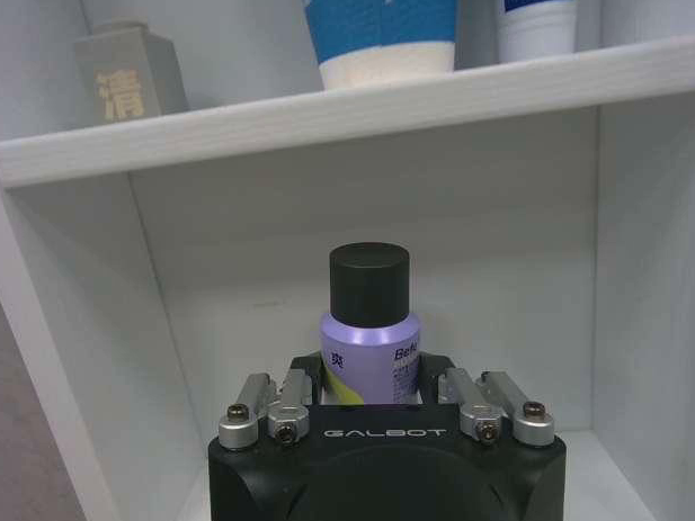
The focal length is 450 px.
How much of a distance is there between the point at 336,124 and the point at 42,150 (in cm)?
10.9

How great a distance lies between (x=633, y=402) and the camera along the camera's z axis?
231 mm

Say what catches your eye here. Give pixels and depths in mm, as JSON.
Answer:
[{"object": "shelf", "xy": [323, 118], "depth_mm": 155}, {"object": "purple bottle", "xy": [370, 340], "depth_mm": 183}, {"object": "blue cup", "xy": [380, 34], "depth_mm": 154}]

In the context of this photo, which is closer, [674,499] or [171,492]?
[674,499]

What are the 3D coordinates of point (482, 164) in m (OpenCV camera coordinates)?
(0.070, -0.049, 0.229)

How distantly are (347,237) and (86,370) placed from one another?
14.1 centimetres

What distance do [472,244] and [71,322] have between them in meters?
0.194

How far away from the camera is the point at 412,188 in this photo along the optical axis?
23.1cm

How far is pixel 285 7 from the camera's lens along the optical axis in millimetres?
211

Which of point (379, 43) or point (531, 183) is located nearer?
point (379, 43)

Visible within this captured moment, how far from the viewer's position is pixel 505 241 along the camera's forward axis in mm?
237

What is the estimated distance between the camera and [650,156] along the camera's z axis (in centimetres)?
19.9

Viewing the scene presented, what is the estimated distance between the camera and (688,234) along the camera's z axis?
177 mm

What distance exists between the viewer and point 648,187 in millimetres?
200

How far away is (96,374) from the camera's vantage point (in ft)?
0.647

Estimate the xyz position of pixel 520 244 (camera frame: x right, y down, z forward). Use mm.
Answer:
(93, -8, 237)

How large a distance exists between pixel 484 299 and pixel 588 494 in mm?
119
